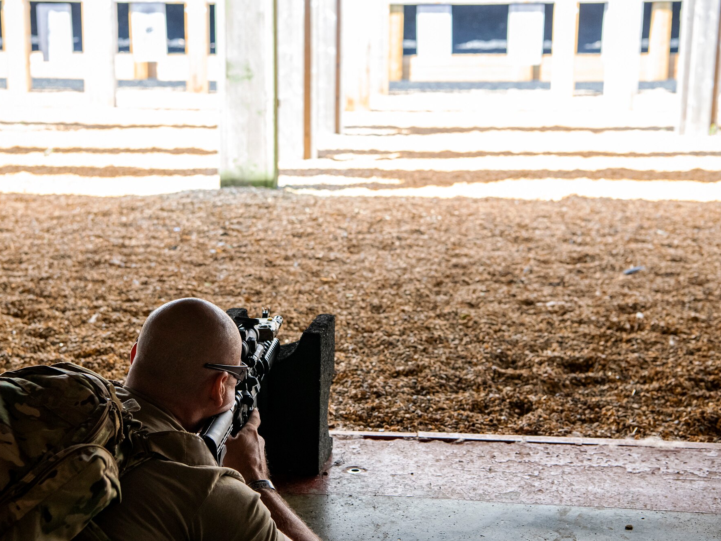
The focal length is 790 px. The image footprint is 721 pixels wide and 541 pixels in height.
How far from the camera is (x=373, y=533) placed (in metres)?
1.99

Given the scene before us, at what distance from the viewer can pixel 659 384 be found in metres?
3.22

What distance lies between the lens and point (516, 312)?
4.10 meters

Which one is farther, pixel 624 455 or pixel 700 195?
pixel 700 195

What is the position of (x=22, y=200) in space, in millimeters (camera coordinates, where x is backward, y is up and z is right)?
(-6852, 603, -2926)

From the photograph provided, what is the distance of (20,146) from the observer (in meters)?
10.5

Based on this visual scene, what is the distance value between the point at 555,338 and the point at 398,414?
3.70 ft

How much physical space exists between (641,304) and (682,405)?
1.24 m

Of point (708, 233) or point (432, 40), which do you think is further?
point (432, 40)

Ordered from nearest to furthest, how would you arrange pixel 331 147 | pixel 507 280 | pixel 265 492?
pixel 265 492
pixel 507 280
pixel 331 147

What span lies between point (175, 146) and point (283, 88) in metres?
2.64

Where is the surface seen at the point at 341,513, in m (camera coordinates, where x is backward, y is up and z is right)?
(-2.10, -0.64, -0.05)

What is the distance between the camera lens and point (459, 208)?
268 inches

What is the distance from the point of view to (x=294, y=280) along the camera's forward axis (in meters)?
4.61

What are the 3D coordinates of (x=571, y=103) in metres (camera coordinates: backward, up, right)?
(-20.32, 4.32, 5.44)

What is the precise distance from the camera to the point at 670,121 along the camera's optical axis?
15427mm

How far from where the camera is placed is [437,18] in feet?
85.4

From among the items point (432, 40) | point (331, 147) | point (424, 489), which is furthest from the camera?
point (432, 40)

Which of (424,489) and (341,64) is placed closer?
(424,489)

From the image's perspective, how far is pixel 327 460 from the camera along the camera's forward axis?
2.43m

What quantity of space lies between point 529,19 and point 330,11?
16.3m

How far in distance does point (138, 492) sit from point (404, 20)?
2706 centimetres

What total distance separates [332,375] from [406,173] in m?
6.62
